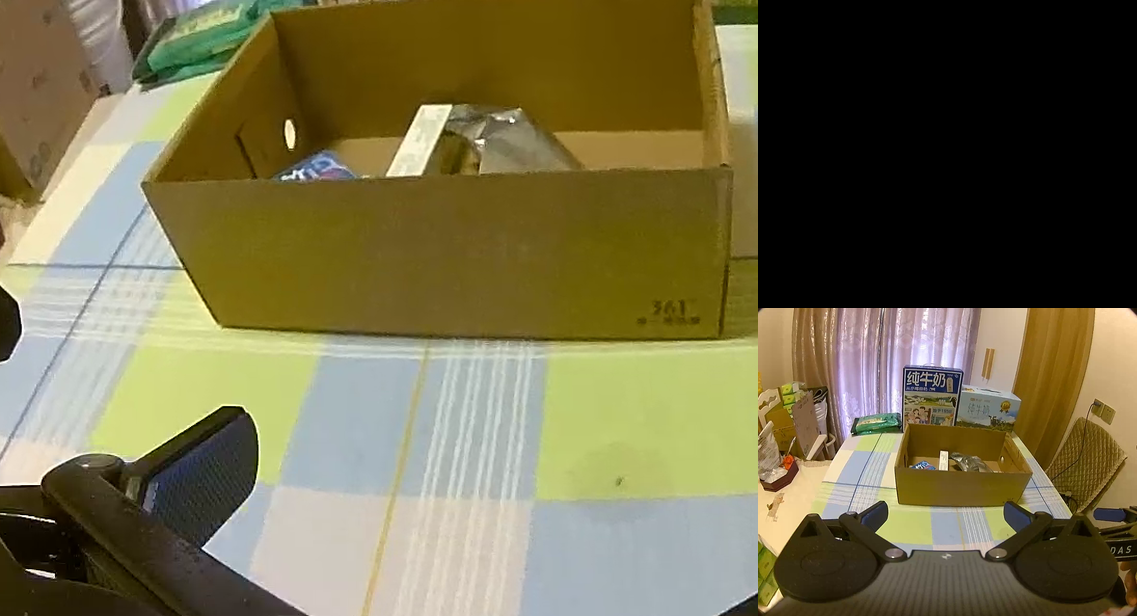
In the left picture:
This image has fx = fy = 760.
The spot at pixel 399,484 is it farther from camera than the spot at pixel 273,368? Reply YES or NO.
Answer:
NO
Quick one: how much further out is the cardboard box at 452,259 than the spot at pixel 83,546 (centimetres)? No need to be exact. Reply in plain English.
Answer:
The cardboard box at 452,259 is 35 cm farther back.
Give me the depth of the checked tablecloth at 471,445. (in centimetres) No need to be exact. Reply in plain English.
Answer:
The checked tablecloth at 471,445 sits about 43 cm away.
distance from camera to the spot at pixel 592,493 (centimetres)? No need to be exact. Reply in plain English.
Answer:
It's 38 cm away.
Am I right that the spot at pixel 63,295 is closer to the camera than the spot at pixel 731,368, or not? Reply YES or NO.
Answer:
NO
